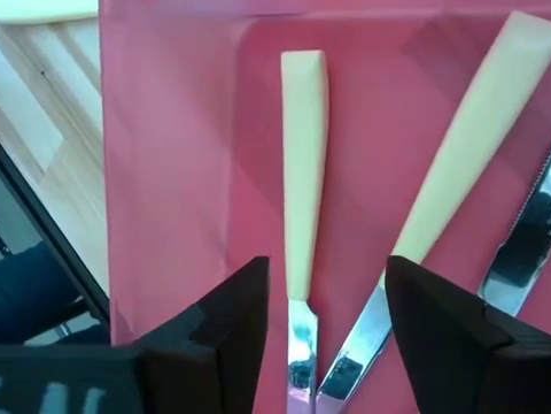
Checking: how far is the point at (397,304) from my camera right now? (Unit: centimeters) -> 9.3 centimeters
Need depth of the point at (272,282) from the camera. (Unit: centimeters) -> 19.2 centimeters
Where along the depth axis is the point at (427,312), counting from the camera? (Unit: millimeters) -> 77 millimeters
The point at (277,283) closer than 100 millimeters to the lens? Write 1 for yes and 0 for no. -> 0
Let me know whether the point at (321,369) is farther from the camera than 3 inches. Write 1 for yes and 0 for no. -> 1
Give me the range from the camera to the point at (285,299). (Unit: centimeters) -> 19.0 centimeters
